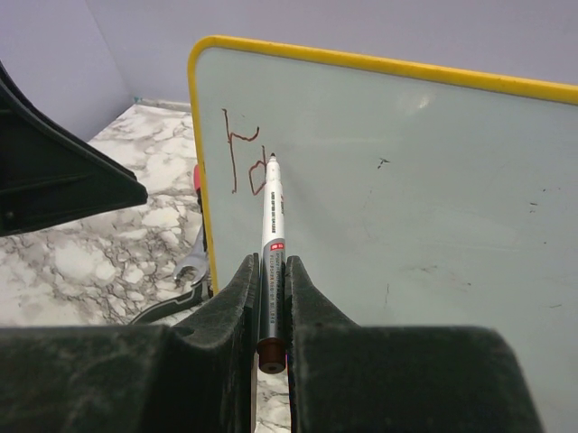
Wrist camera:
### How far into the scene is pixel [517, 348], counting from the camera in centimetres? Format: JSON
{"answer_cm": 19.7}

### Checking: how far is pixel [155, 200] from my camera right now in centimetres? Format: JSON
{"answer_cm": 53.5}

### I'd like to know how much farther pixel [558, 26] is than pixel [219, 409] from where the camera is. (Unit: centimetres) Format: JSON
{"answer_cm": 34.1}

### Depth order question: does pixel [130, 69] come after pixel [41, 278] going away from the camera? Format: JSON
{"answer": true}

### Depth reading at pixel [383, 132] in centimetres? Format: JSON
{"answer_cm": 18.2}

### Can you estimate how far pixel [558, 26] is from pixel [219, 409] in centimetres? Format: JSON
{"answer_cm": 53.1}

